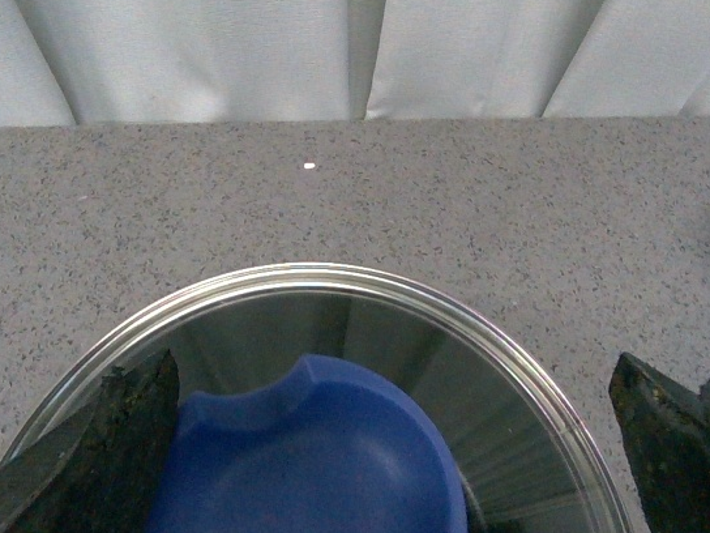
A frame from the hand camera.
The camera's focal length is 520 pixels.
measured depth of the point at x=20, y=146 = 12.9 in.
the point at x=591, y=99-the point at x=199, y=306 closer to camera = The point at x=199, y=306.
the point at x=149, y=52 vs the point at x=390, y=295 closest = The point at x=390, y=295.
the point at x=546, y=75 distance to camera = 13.7 in.
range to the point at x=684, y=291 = 11.4 in.
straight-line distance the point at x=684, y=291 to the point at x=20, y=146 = 16.0 in.
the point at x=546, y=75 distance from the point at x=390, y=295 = 9.9 in.
